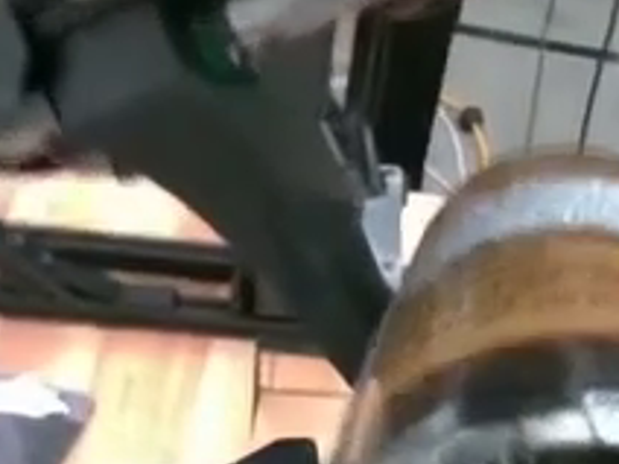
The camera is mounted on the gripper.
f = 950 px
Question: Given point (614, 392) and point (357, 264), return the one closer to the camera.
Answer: point (614, 392)

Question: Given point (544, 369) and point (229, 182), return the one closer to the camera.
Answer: point (544, 369)

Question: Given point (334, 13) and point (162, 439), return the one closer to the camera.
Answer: point (334, 13)

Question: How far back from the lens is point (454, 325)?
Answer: ~9.4 cm

